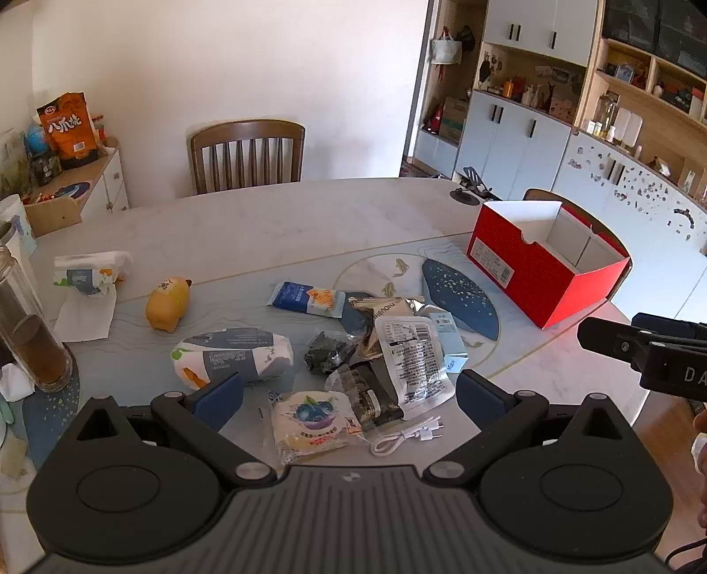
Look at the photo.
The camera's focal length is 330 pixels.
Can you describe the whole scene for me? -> A pale table in a home holds a group of packets, a small yellow object, a white cable and an open box. A wooden chair stands against a white wall behind it, with cupboards and shelves to the right. Black gripper parts fill the bottom of the view.
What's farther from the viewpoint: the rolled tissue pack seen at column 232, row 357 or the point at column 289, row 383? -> point at column 289, row 383
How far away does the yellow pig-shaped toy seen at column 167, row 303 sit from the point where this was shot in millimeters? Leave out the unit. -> 342
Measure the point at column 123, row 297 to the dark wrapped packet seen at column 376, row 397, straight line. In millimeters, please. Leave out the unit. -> 369
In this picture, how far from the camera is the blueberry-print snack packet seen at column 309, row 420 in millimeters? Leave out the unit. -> 259
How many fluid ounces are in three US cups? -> Three US cups contain 24 US fluid ounces.
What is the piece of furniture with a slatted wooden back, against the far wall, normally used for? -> Sitting on.
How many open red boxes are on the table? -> There is one open red box on the table.
